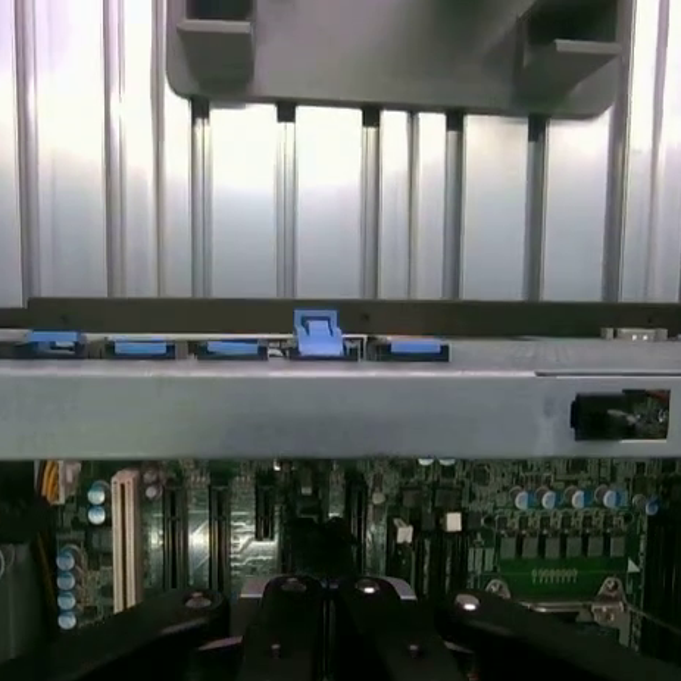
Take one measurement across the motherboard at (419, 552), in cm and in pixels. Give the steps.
Physical span: about 27.2 cm
Edge pixels: (56, 552), (644, 552)
Span in the image = 644 - 56 = 588 px
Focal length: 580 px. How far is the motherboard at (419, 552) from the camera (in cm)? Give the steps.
Depth = focal length * physical span / span in the image = 580 * 27.2 / 588 = 26.8 cm
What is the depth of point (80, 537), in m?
0.258
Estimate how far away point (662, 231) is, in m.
0.280
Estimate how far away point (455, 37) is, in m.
0.264
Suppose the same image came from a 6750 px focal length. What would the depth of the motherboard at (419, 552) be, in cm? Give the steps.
Depth = focal length * physical span / span in the image = 6750 * 27.2 / 588 = 312.2 cm
